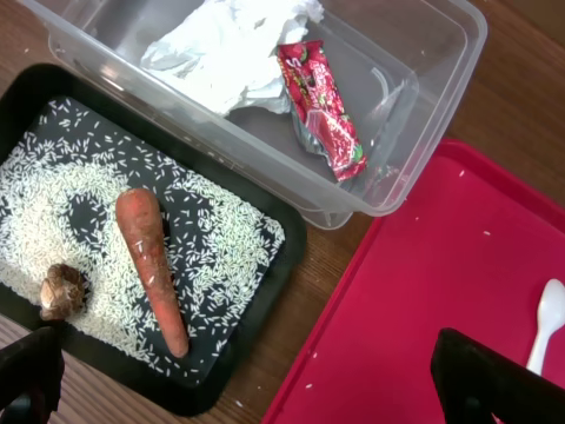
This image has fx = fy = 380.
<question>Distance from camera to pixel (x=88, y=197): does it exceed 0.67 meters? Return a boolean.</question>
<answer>False</answer>
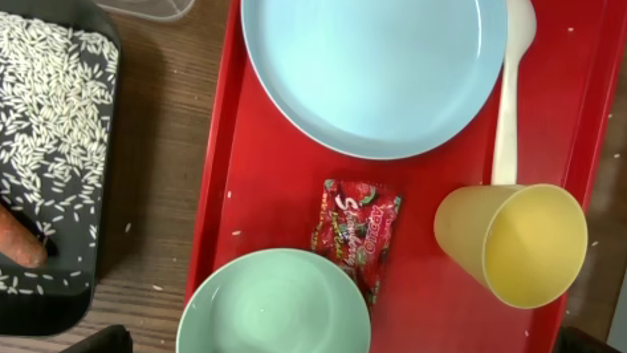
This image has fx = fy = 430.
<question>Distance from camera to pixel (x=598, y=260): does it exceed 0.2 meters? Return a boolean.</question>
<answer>True</answer>
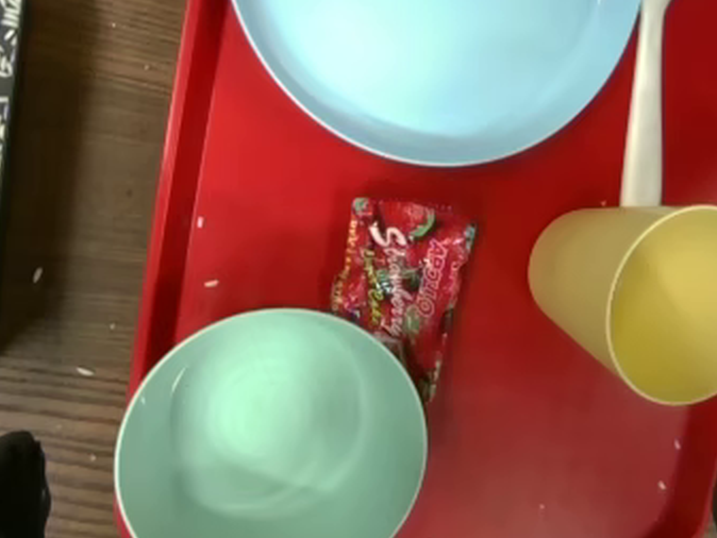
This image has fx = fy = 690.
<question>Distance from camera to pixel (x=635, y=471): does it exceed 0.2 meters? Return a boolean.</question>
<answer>True</answer>
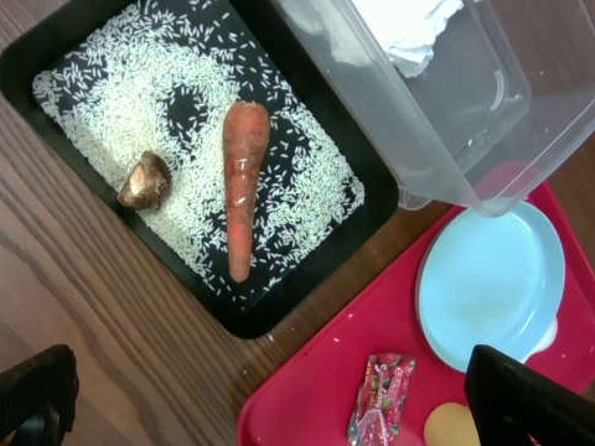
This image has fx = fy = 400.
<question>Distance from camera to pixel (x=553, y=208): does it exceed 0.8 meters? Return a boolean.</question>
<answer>False</answer>
